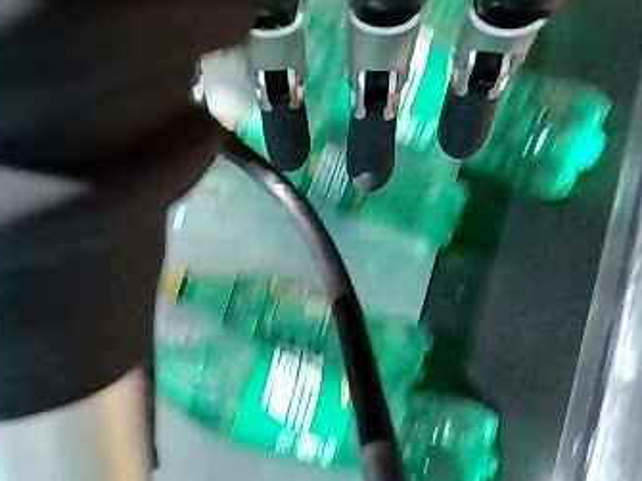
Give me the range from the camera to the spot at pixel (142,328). 6.5 cm.
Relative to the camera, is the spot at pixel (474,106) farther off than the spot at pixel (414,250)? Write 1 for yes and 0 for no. 0
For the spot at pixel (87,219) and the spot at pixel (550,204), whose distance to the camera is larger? The spot at pixel (550,204).
